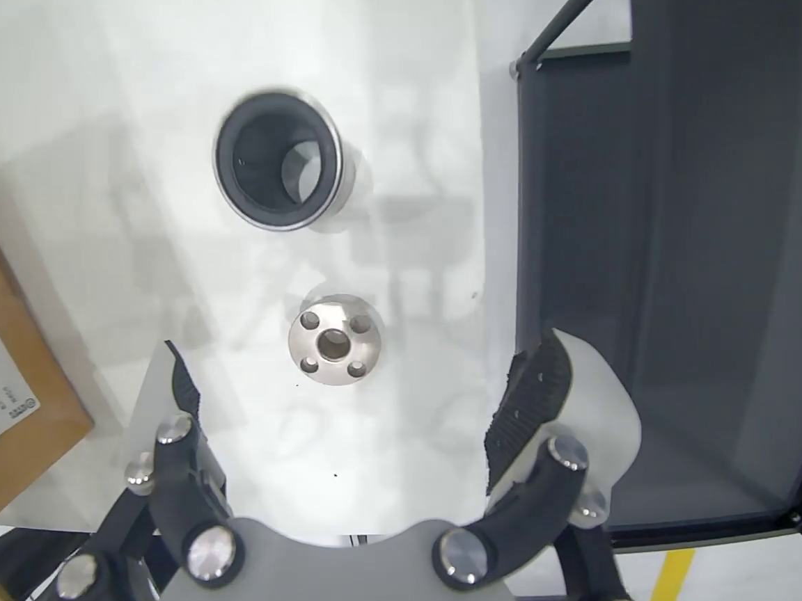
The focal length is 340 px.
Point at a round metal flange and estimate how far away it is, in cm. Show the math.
Pixel: (334, 342)
Edge pixels: (290, 350), (379, 332)
Size in the image = √((379 − 290)² + (350 − 332)²) = 91 px
Actual size ≈ 5.6 cm
Distance from the camera = focal length × actual size / size in the image = 340 × 5.6 / 91 = 20.9 cm
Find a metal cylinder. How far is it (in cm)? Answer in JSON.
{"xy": [285, 171], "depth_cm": 19.1}
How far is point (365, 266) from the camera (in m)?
0.209
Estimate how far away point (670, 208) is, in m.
0.355
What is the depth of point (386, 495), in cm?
27.6
